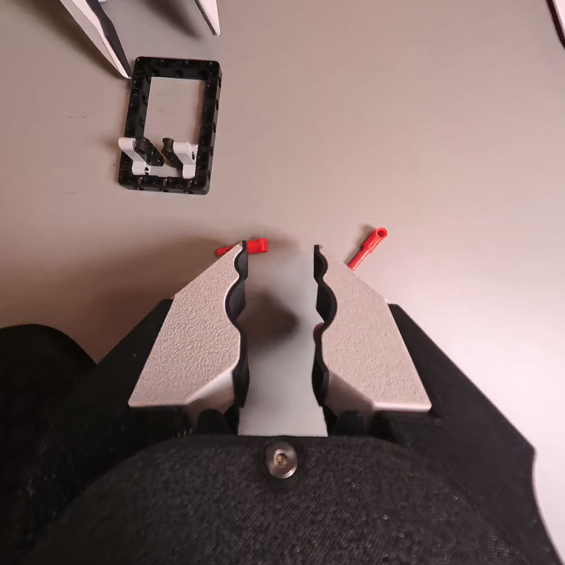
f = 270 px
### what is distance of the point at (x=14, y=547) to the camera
4.5 cm

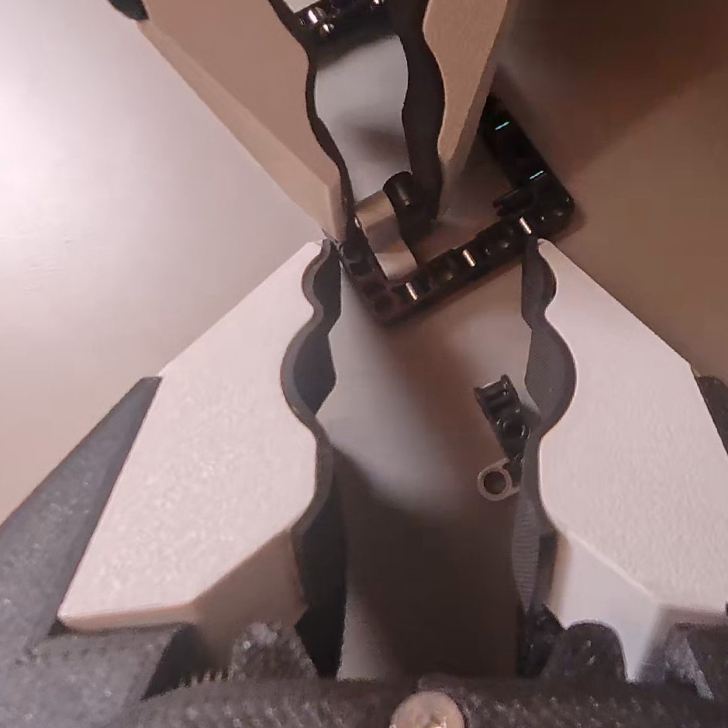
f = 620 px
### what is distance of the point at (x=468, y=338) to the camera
15.0 cm

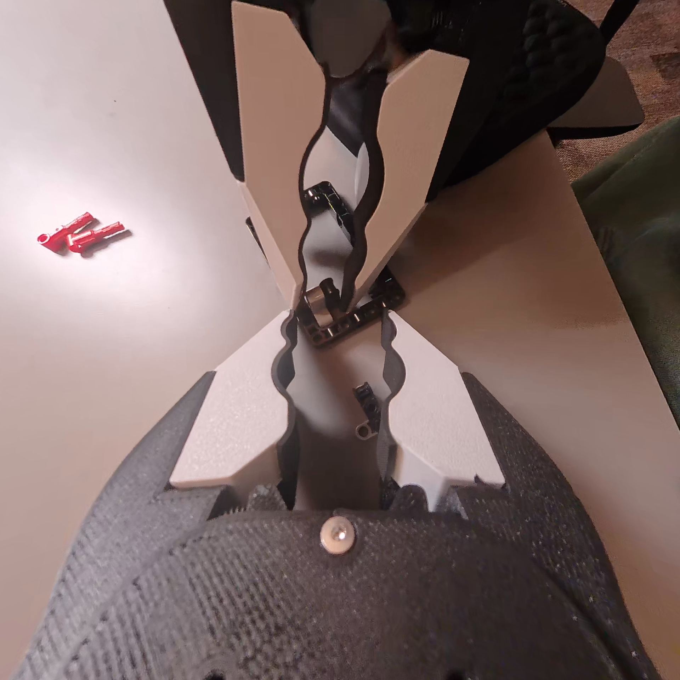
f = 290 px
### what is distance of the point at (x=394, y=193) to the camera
10.6 cm

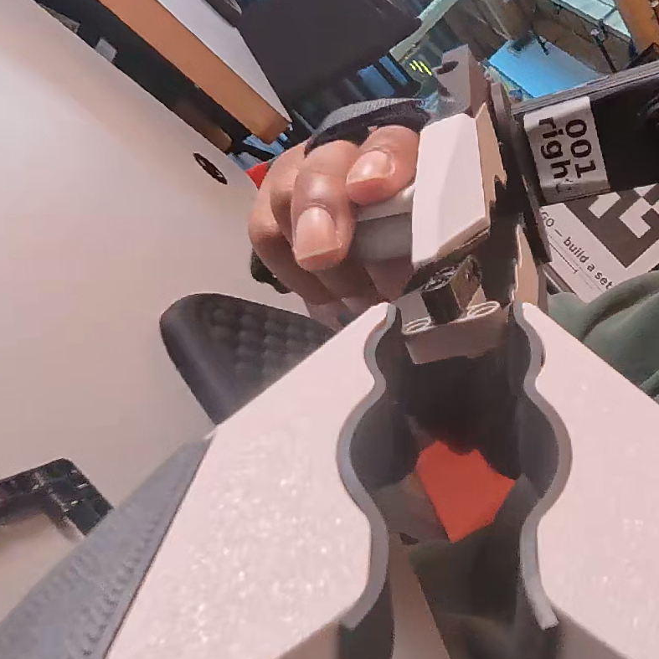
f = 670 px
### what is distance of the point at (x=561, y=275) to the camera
84.9 cm

